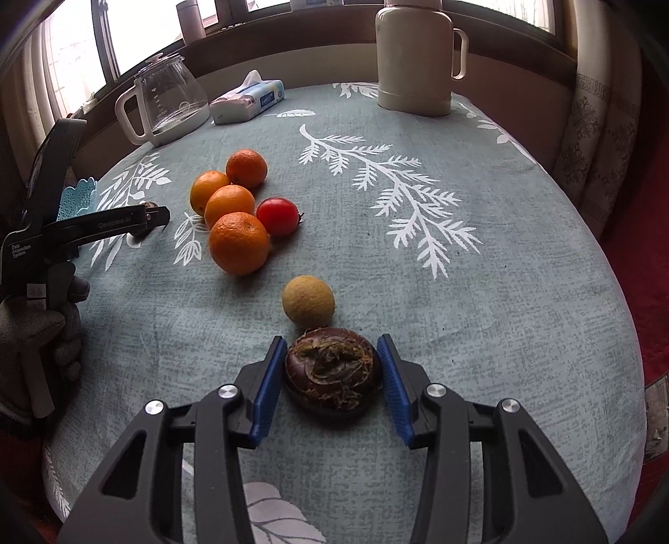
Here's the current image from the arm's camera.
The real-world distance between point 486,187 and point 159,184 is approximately 382 millimeters.
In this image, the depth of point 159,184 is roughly 273 millimeters.
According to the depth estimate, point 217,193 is 172 millimeters from the camera.
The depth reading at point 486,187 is 192 millimeters.
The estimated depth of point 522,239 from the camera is 151 millimeters.
